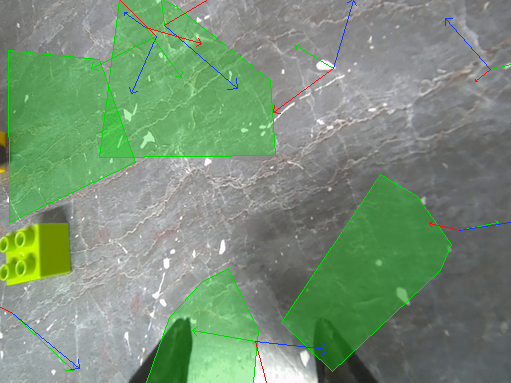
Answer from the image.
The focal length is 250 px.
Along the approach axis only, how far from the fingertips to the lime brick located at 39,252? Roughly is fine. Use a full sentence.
Counting only the direction the gripper points, the lime brick located at 39,252 is ahead of the jaw tips by 6 cm.

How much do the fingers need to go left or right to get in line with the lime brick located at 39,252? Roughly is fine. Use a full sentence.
The side-to-side move that centers the gripper on the lime brick located at 39,252 is 13 cm to the left.

